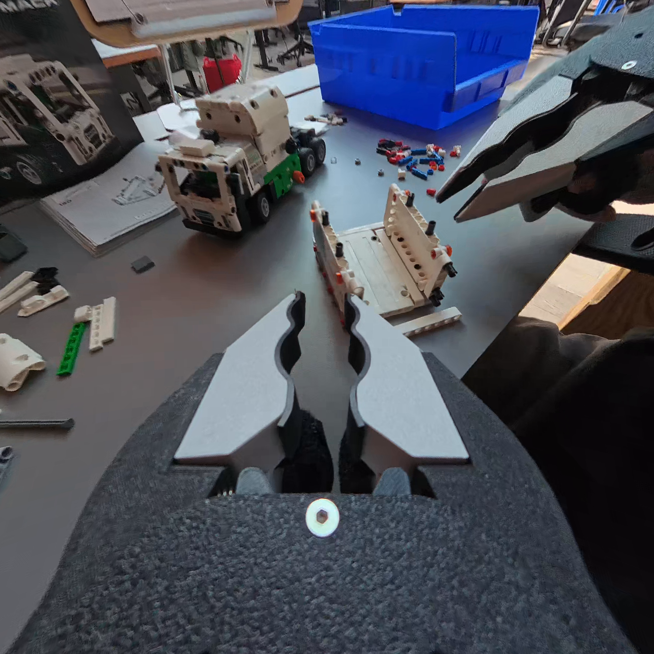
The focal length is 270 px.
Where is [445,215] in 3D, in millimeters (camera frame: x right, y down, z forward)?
(122, -116, 283)

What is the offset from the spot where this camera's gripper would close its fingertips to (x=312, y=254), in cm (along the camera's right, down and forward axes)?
(-1.4, -5.4, 10.7)

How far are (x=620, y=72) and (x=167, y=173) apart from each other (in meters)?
0.327

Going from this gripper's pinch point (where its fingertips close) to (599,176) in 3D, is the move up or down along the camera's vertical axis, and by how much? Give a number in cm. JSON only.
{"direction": "up", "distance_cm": 7.9}

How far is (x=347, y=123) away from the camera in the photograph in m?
0.458

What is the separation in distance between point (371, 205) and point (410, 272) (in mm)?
127

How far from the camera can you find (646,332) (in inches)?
10.04

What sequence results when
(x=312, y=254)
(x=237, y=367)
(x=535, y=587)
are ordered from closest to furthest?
(x=535, y=587) < (x=237, y=367) < (x=312, y=254)

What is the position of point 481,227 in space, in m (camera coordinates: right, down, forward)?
(0.151, -0.098, 0.268)

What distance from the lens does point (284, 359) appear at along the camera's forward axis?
99 mm

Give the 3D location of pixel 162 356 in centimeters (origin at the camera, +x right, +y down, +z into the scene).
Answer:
(-12.0, 2.2, 20.1)

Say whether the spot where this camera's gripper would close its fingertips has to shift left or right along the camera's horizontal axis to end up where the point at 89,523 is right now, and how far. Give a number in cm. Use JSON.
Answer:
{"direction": "left", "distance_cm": 4.5}

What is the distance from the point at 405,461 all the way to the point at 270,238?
10.20 inches

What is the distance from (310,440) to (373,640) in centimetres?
12.1

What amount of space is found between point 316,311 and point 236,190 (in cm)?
12.5

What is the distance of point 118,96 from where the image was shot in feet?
1.224

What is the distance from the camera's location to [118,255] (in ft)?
0.918

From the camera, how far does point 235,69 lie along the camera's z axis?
3216 mm

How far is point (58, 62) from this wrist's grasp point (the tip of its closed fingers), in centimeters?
46.4

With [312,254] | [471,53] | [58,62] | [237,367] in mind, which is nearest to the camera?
[237,367]

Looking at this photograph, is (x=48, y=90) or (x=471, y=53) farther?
(x=471, y=53)

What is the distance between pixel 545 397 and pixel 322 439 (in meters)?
0.247

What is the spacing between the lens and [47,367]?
20.3 centimetres

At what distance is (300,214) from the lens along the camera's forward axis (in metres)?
0.303

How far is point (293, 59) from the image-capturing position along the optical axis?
4.095 m

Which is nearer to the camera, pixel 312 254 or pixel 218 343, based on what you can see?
pixel 218 343

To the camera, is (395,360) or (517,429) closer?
(395,360)
